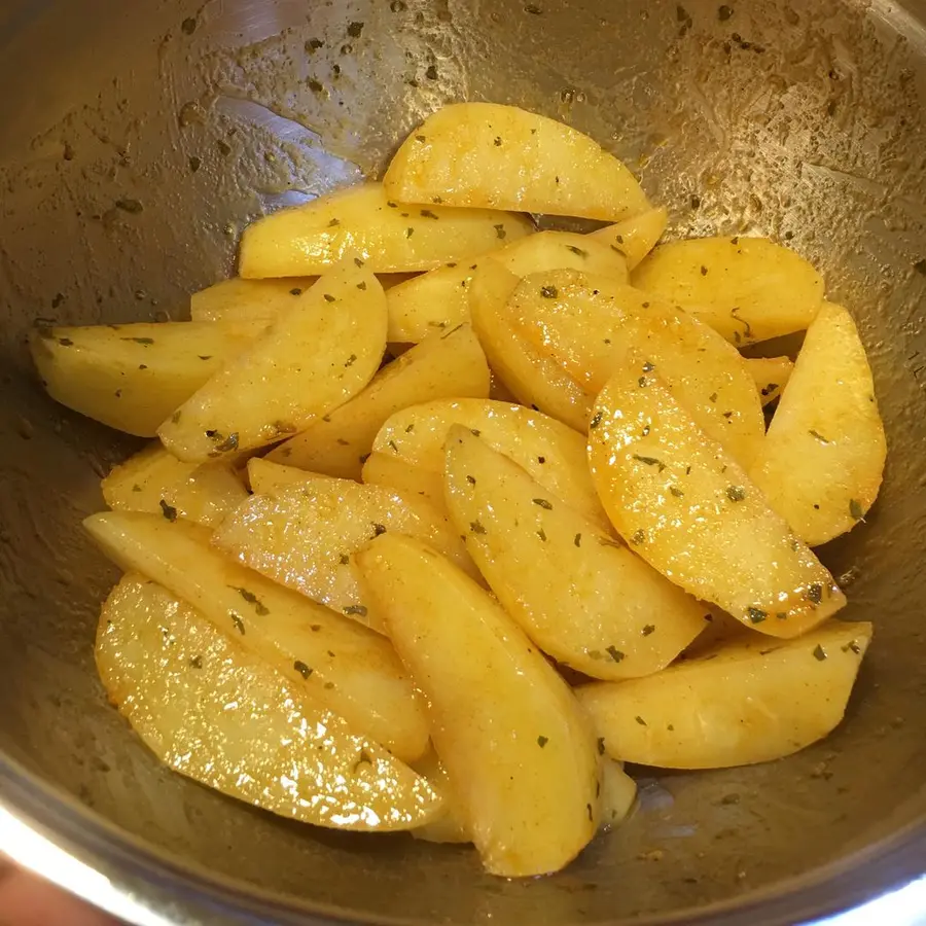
Hey, which is nearer the camera, the pale yellow potato wedge at (x=490, y=710) or the spot at pixel (x=885, y=167)? Format: JSON
=> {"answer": "pale yellow potato wedge at (x=490, y=710)"}
Quick one: depth of the spot at pixel (x=733, y=635) (cm)? Format: JSON
=> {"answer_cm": 33.9}
In this picture, how far from the camera is the spot at pixel (x=332, y=294) (cm)? Format: JSON
=> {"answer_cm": 36.2}
Report the depth value at the spot at pixel (x=557, y=378). Report lengths in cm. Format: JSON
=> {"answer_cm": 35.6}
If you stretched a string from the pale yellow potato wedge at (x=490, y=710) straight to the spot at pixel (x=557, y=378), how long would it be (cm)? Format: JSON
=> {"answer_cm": 9.5}
what's the real distance the spot at pixel (x=885, y=167) to the spot at pixel (x=332, y=294)
Report lengths in cm. Format: JSON
=> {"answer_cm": 16.1}
